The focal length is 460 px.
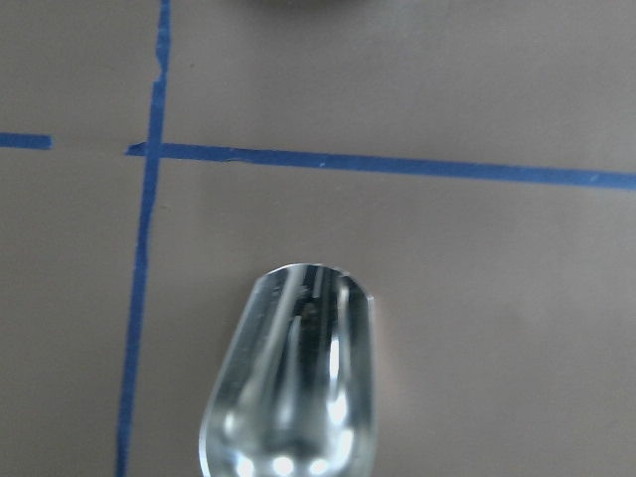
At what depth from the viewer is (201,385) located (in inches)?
12.03

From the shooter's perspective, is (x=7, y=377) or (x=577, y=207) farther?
(x=7, y=377)

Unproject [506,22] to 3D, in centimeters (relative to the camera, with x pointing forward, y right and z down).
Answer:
(29.1, 11.9, -13.6)

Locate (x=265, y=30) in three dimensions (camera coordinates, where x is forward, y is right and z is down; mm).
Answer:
(302, -35, -136)

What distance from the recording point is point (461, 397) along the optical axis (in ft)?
0.965

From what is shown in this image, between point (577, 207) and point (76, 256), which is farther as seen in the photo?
point (76, 256)

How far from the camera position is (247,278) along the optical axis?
0.304 meters

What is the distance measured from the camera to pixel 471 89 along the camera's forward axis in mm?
293

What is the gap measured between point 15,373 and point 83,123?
0.581 ft

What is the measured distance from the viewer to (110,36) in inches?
12.18

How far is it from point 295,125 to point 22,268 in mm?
211

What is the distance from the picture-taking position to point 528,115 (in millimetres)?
291

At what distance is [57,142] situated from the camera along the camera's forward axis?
0.313 meters

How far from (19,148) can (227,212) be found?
152mm

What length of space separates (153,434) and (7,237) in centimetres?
16.8

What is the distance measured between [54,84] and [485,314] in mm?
326

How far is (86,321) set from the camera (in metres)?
0.311

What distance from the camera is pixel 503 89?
0.958ft

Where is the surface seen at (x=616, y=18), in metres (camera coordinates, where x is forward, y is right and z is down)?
(0.287, 0.187, -0.138)

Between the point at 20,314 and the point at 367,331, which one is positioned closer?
the point at 367,331

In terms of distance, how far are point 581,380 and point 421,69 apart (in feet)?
0.728
